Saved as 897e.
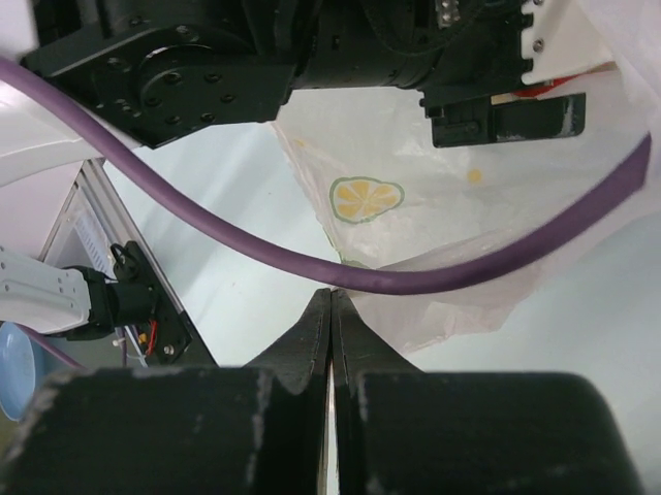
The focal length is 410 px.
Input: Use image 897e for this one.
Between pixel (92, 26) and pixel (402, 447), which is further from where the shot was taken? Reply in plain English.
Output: The more distant is pixel (92, 26).
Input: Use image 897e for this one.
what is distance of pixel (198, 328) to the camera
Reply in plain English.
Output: Approximately 54.4 cm.
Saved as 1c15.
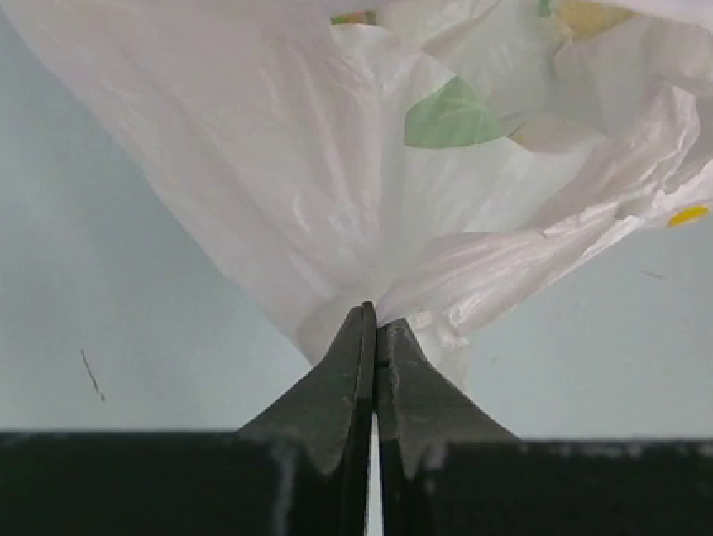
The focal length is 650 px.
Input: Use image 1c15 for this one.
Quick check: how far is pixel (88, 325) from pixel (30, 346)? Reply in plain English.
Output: Straight line: 2.7 cm.
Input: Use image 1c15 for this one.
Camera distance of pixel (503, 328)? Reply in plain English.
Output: I'd estimate 29.9 cm.
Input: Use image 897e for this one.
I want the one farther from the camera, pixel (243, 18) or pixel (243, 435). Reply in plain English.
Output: I'd go with pixel (243, 18).
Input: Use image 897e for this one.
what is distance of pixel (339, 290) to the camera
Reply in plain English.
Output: It's 13.9 cm away.
